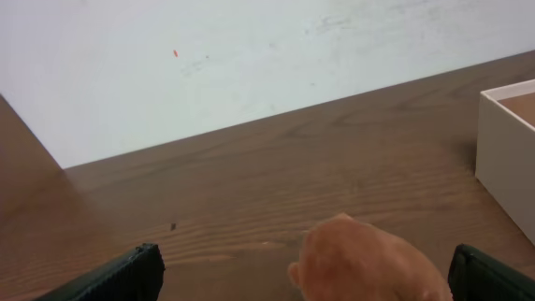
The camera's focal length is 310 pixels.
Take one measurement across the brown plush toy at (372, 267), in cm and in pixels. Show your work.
Physical size ≈ 10.3 cm
Edges: (289, 267), (434, 267)
Size in pixels = 434 - 289 = 145 px
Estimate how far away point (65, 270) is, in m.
0.376
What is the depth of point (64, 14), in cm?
50.2
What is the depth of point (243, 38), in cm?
53.8
